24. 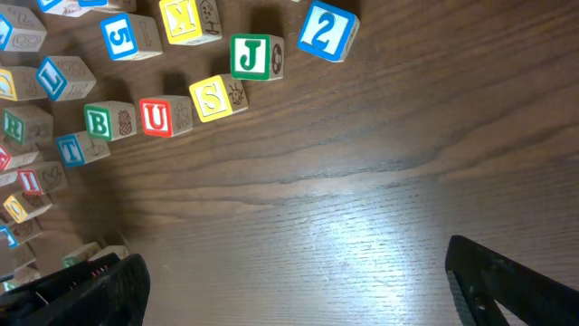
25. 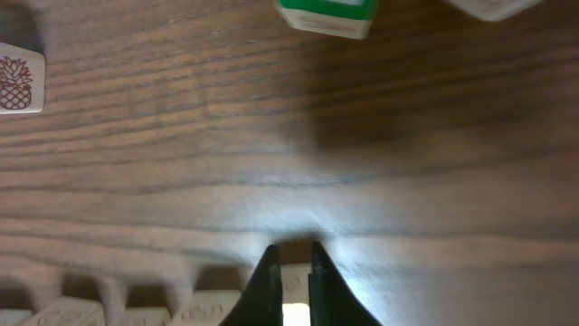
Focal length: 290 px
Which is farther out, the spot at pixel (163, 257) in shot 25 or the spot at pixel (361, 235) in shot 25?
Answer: spot at pixel (163, 257) in shot 25
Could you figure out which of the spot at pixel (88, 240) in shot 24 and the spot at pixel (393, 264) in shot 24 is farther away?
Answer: spot at pixel (88, 240) in shot 24
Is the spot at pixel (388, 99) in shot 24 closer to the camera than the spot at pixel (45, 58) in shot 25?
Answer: No
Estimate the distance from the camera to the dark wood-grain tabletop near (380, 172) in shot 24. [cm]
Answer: 23.0
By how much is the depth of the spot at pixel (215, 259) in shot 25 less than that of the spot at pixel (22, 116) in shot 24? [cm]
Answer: 14.8
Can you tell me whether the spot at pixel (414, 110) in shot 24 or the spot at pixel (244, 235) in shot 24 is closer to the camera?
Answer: spot at pixel (414, 110) in shot 24
